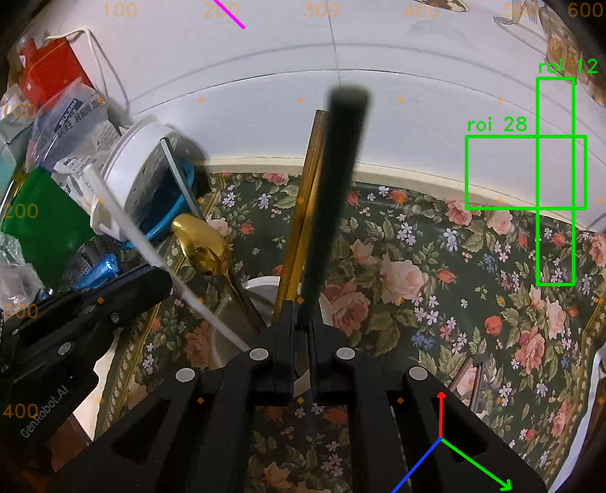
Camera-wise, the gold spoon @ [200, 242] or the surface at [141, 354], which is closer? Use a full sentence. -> Between the gold spoon @ [200, 242] and the surface at [141, 354], the one closer to the camera is the gold spoon @ [200, 242].
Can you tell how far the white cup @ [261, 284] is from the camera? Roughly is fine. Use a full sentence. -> The range from the camera to the white cup @ [261, 284] is 172 mm.
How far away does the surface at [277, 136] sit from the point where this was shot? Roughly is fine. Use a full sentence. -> The image puts the surface at [277, 136] at a depth of 283 mm.
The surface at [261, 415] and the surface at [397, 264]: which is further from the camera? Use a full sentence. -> Depth comparison of the surface at [261, 415] and the surface at [397, 264]: the farther is the surface at [397, 264].
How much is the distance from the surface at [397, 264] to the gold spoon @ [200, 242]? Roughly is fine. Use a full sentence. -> The actual distance between the surface at [397, 264] and the gold spoon @ [200, 242] is close to 206 mm.
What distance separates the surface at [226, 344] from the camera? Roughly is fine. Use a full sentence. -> In this image, the depth of the surface at [226, 344] is roughly 158 mm.
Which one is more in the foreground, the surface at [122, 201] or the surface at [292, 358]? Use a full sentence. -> Of the surface at [122, 201] and the surface at [292, 358], the shallower in depth is the surface at [292, 358].
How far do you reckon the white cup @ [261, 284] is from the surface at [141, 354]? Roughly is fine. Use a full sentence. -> The vector from the white cup @ [261, 284] to the surface at [141, 354] has a length of 242 mm.
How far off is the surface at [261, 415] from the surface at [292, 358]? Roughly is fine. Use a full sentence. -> The vector from the surface at [292, 358] to the surface at [261, 415] has a length of 181 mm.
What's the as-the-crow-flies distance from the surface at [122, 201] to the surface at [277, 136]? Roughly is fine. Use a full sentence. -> The direct distance between the surface at [122, 201] and the surface at [277, 136] works out to 213 mm.
